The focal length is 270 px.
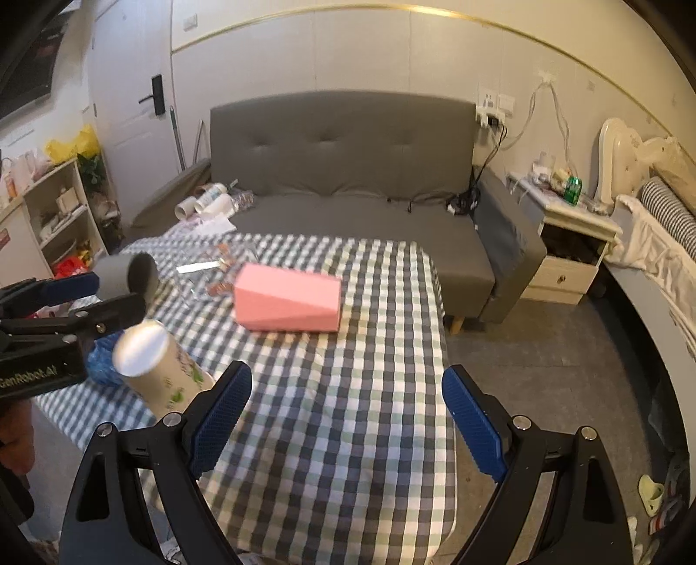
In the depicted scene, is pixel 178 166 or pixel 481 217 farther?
pixel 178 166

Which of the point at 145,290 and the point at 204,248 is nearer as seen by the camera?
the point at 145,290

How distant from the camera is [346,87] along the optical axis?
88.0 centimetres

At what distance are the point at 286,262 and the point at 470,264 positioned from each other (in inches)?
22.00

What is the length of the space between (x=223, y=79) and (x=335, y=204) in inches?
34.42

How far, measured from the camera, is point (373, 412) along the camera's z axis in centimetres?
20.3

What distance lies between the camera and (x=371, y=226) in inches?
33.38

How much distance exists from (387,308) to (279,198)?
90.1cm

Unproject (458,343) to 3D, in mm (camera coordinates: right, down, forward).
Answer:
(378, 177, 861)

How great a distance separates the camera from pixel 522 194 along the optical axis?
0.87 meters

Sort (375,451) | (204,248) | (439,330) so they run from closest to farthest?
1. (375,451)
2. (439,330)
3. (204,248)

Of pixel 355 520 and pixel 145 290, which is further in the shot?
pixel 145 290

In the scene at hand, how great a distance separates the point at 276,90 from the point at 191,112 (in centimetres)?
50.1

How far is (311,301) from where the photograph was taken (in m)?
0.23

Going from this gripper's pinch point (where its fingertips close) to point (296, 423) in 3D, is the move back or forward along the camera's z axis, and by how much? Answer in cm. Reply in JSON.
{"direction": "forward", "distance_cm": 6.0}

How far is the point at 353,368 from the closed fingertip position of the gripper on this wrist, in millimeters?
110

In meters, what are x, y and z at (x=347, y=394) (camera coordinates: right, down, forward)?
(-0.001, 0.086, 0.215)

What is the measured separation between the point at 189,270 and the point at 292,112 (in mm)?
954

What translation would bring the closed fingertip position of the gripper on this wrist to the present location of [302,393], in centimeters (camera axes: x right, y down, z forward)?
(-3.9, 4.7, 8.0)

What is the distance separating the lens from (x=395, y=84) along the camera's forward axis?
840 mm

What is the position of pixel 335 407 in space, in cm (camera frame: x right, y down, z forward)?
(-1.1, 9.5, 20.6)

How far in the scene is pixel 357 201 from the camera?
98.6 centimetres

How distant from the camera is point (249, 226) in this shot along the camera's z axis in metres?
0.86

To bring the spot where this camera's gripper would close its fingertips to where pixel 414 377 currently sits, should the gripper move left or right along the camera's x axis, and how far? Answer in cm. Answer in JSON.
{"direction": "right", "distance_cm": 5.7}

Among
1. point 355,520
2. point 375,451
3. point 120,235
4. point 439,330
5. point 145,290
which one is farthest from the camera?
point 120,235

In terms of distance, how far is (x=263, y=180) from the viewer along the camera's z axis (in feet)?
3.47

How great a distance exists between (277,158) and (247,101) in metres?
0.32
